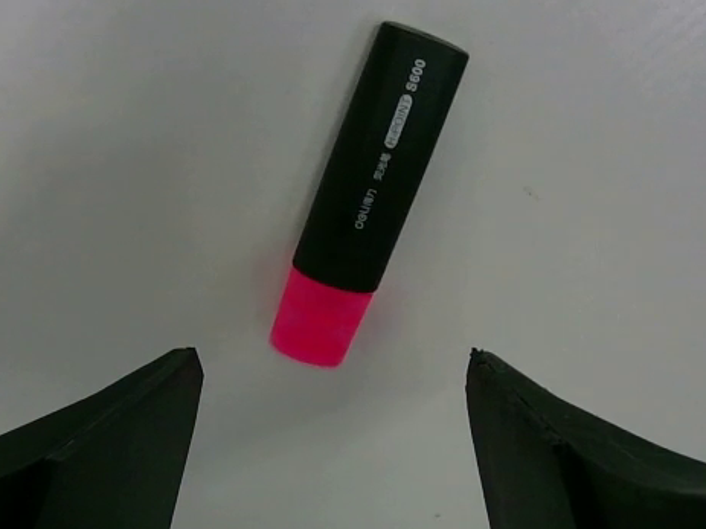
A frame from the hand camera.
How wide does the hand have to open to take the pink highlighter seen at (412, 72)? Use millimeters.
25

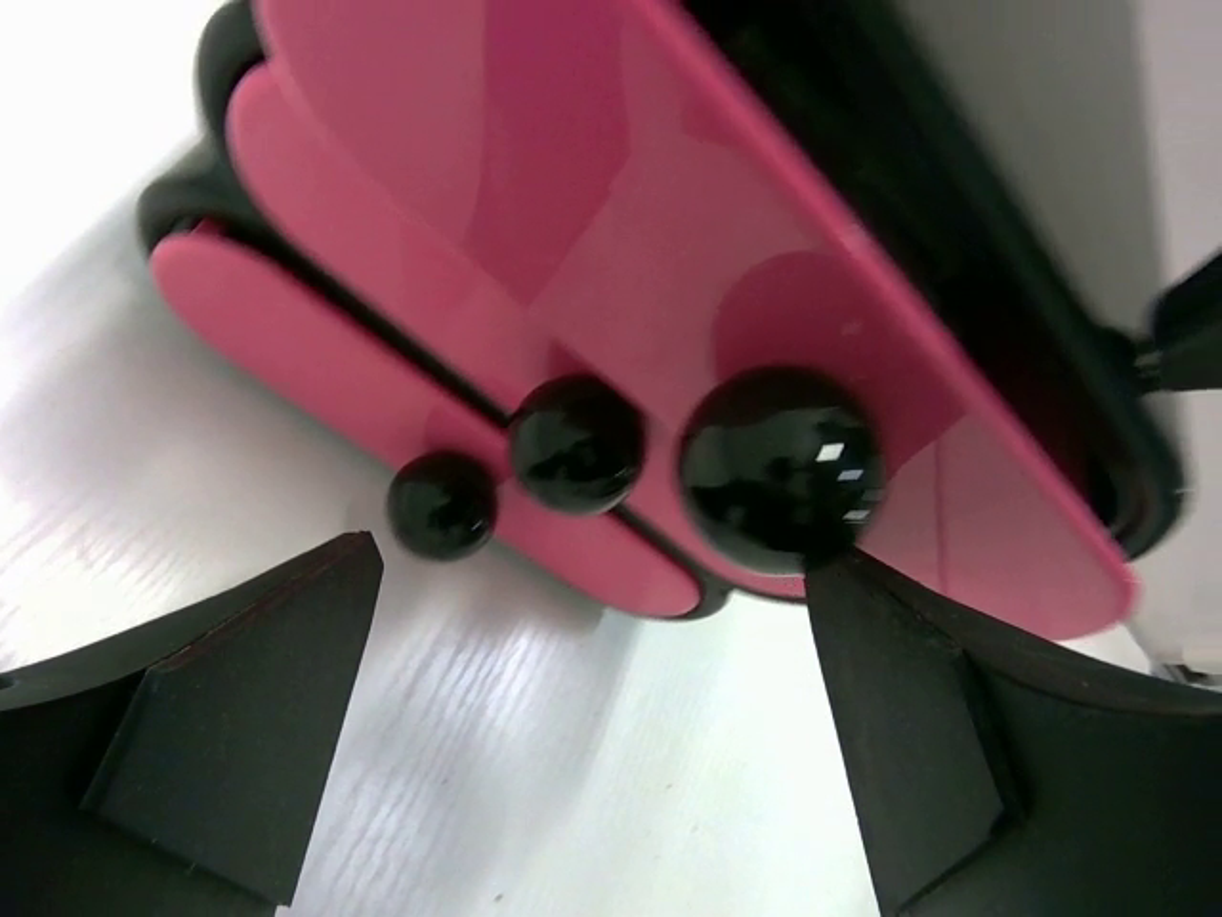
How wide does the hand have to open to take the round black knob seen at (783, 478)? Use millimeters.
28

